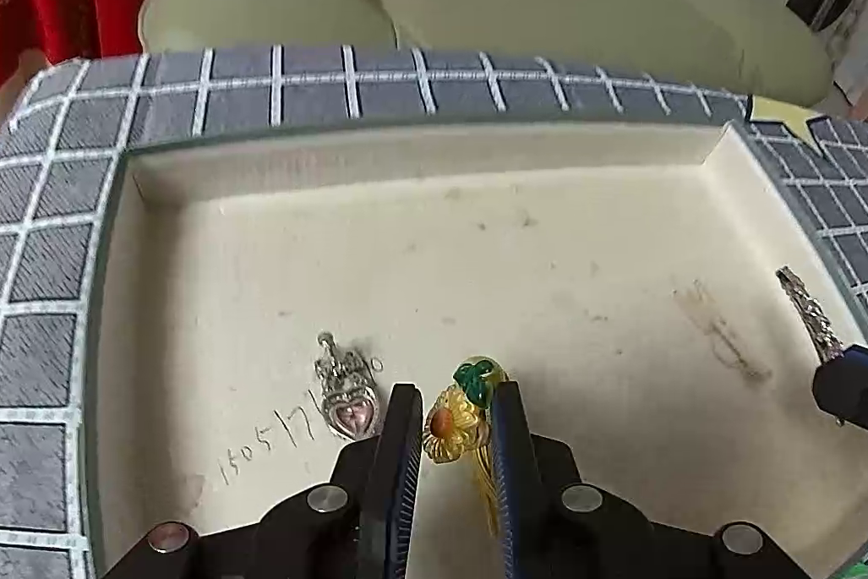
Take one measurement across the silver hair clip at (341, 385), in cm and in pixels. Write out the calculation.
Actual size ≈ 1.7 cm
Edges: (321, 389), (373, 380)
Size in the image = √((373 - 321)² + (389 - 380)²) = 53 px
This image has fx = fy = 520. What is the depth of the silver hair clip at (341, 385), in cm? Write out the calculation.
Distance from the camera = focal length · actual size / size in the image = 520 · 1.7 / 53 = 16.7 cm
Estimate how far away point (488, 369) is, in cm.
13.4
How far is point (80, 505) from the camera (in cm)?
11.9
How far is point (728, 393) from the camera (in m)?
0.18
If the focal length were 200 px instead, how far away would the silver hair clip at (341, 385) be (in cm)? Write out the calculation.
Distance from the camera = focal length · actual size / size in the image = 200 · 1.7 / 53 = 6.4 cm
